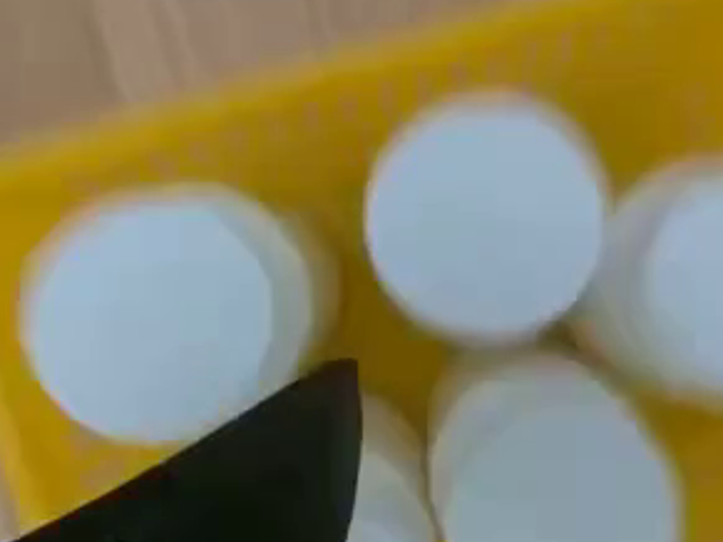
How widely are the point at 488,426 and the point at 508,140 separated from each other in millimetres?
41

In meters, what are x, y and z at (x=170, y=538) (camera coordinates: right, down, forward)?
(-0.014, 0.020, 0.066)

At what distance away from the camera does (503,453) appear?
114 millimetres

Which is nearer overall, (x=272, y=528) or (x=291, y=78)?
(x=272, y=528)

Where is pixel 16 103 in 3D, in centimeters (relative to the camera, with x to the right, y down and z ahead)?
(-7.6, -3.8, 19.3)

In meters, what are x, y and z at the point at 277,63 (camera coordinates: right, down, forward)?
(-0.019, -0.047, 0.188)

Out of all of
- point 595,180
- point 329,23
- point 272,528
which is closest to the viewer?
point 272,528

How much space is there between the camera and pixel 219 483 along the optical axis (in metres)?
0.075

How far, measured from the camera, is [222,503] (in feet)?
0.234

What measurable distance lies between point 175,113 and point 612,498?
12.8 cm

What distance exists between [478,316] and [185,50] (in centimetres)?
10.9

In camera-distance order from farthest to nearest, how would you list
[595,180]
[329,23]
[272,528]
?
[329,23] > [595,180] > [272,528]

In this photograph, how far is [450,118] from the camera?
112mm

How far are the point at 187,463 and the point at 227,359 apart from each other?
0.119ft

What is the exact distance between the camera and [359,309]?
0.608 feet

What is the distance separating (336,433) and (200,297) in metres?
0.031

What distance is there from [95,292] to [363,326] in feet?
0.259

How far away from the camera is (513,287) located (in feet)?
0.371

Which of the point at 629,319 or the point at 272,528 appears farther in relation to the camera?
the point at 629,319

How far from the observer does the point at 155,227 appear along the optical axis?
116 mm

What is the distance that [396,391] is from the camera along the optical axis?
7.33 inches

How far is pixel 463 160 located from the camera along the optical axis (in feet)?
0.369

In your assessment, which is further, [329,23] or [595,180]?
[329,23]
